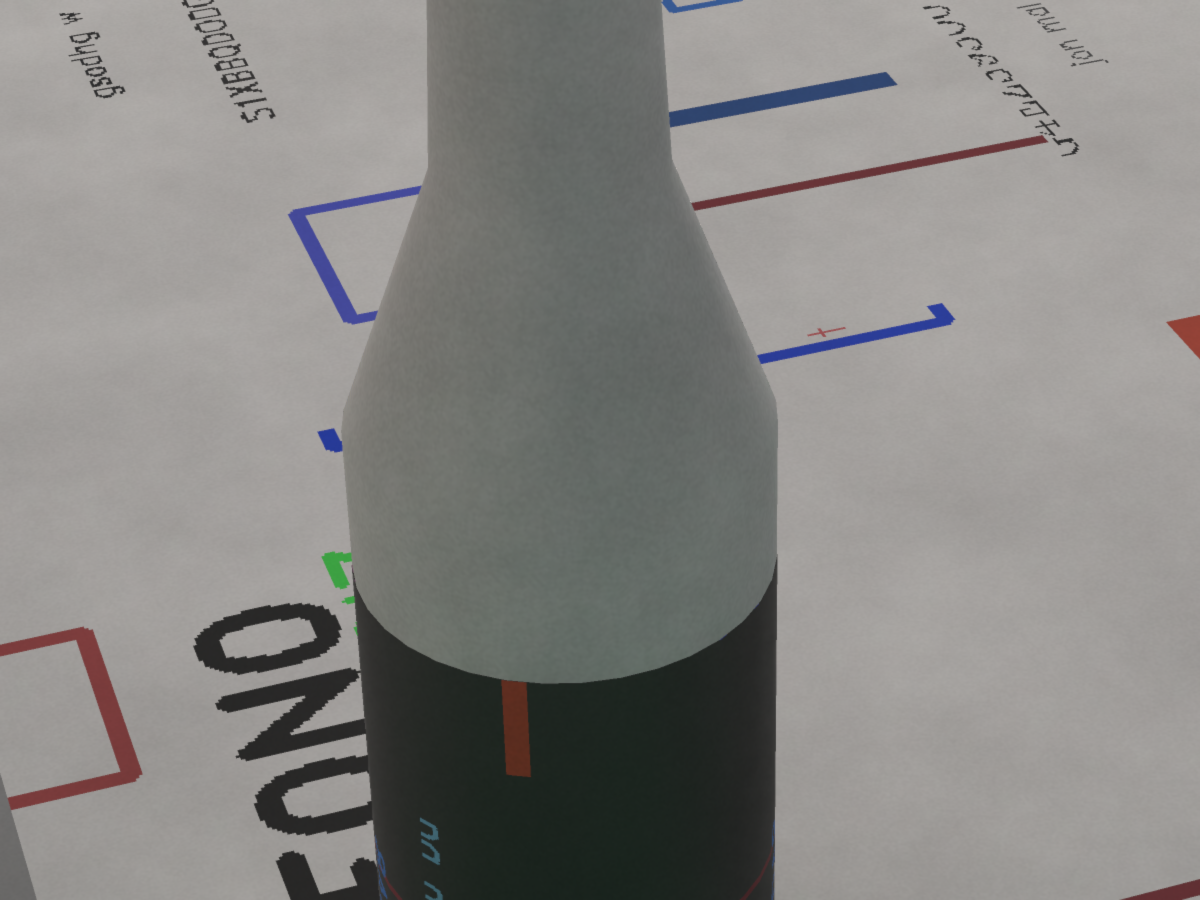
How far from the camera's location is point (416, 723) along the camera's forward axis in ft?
1.478

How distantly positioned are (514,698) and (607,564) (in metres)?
0.026

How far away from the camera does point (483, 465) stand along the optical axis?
42.2 centimetres

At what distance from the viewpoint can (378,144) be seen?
2.603 ft

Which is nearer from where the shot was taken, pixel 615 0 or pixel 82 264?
pixel 615 0

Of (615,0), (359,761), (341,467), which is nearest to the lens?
(615,0)

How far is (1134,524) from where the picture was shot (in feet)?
2.156

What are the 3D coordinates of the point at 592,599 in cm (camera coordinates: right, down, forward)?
(-0.1, 2.0, 42.8)

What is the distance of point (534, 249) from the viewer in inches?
16.26

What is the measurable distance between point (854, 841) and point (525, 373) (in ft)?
0.622

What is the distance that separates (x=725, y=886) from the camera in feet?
1.540

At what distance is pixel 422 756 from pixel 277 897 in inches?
5.05

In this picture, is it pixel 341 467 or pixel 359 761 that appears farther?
pixel 341 467

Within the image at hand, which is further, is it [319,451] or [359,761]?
[319,451]

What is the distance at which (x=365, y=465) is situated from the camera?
0.435 meters

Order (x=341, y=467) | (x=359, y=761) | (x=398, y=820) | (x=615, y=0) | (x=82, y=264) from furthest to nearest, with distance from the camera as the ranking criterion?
(x=82, y=264) > (x=341, y=467) > (x=359, y=761) > (x=398, y=820) > (x=615, y=0)

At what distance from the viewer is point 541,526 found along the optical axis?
16.63 inches

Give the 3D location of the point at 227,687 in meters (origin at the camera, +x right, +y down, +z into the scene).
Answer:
(-0.071, 0.045, 0.621)

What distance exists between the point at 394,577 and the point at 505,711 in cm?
2.4

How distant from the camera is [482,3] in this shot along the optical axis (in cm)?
39.8

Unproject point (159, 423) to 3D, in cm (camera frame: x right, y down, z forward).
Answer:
(-9.4, -0.6, 69.6)

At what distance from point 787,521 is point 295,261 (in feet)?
0.496

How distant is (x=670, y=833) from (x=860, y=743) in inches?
5.98
